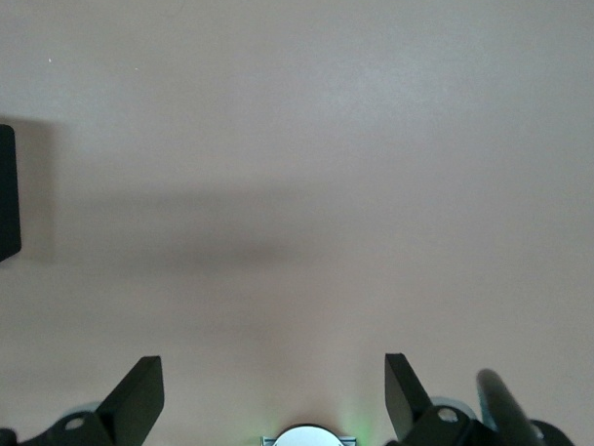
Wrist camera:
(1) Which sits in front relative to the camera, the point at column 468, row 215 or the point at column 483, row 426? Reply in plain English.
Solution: Going with the point at column 483, row 426.
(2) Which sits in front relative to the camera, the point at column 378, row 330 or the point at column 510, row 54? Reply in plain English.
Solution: Going with the point at column 510, row 54.
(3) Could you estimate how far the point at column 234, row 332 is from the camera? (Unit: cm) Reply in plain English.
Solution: About 69.5 centimeters.
